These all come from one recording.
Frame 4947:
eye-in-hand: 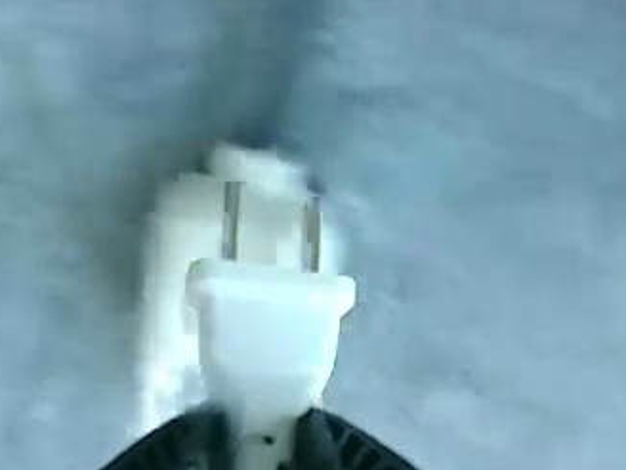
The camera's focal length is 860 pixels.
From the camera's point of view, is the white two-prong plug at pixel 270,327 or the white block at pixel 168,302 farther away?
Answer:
white block
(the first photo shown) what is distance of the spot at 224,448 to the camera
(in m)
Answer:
0.12
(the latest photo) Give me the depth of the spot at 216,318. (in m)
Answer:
0.13
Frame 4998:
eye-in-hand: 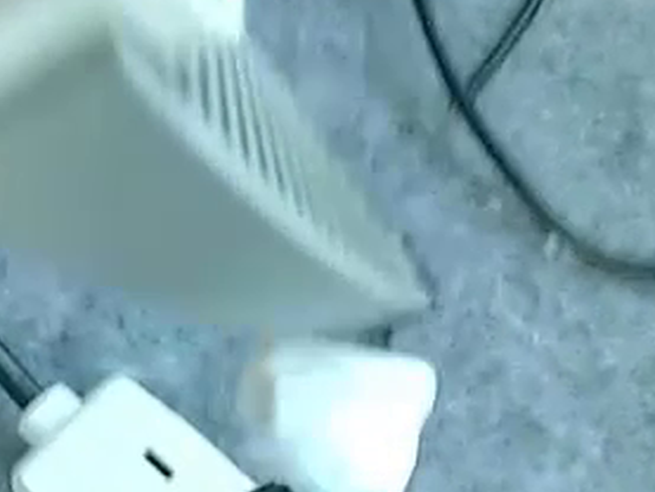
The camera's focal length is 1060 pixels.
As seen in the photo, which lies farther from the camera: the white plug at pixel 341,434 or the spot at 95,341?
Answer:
spot at 95,341
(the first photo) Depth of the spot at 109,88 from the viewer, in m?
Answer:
0.15
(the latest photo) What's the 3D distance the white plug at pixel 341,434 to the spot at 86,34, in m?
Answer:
0.07
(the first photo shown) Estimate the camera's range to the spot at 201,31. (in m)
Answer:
0.14
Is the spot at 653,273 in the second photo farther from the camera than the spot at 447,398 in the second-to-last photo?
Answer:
yes
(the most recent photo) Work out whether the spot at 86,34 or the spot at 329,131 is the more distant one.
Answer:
spot at 329,131
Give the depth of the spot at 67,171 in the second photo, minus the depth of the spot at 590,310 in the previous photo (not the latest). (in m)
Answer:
-0.07
